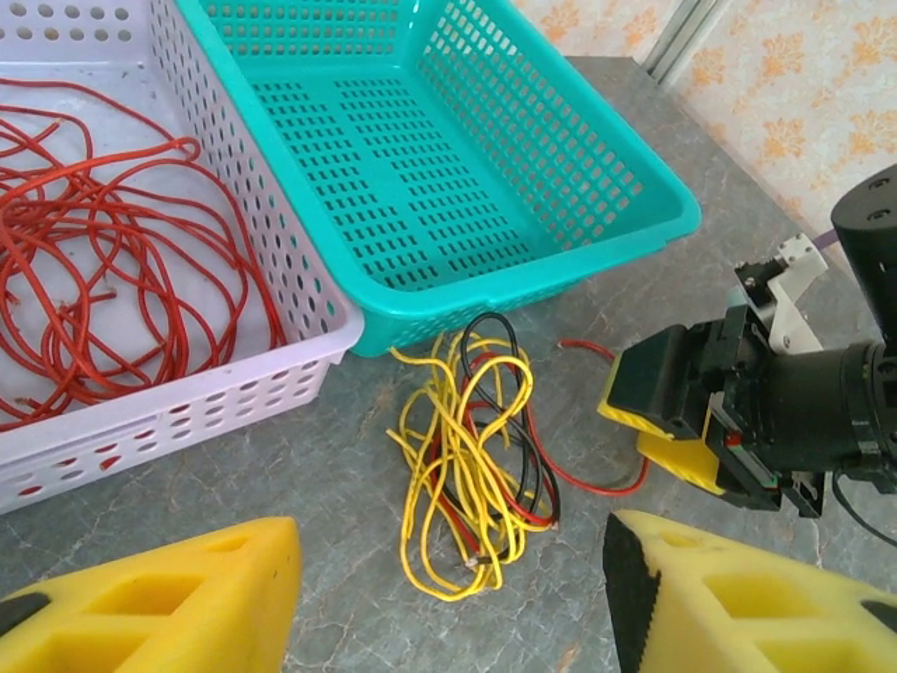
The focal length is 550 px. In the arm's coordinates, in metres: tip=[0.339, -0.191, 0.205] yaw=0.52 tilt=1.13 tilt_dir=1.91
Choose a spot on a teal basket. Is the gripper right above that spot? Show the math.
Teal basket: pixel (463, 181)
Going straight down, the gripper lands at: (295, 668)
Offset right in the picture ~ 0.079 m
Offset up in the picture ~ 0.356 m
Picture right, in the arm's axes = (cos(yaw), sin(yaw)) = (cos(0.52), sin(0.52)) = (0.868, 0.497)
Picture up, in the arm's axes = (-sin(yaw), cos(yaw)) = (-0.497, 0.868)
Move = offset right * picture right + offset up * picture up = 0.079 * (0.868, 0.497) + 0.356 * (-0.497, 0.868) = (-0.108, 0.348) m
Target = tip + move = (0.339, -0.191) + (-0.108, 0.348) = (0.231, 0.157) m
Length of the move = sqrt((-0.108)**2 + 0.348**2) = 0.364 m
Lined up (within 0.02 m)? 0.364 >= 0.02, so no
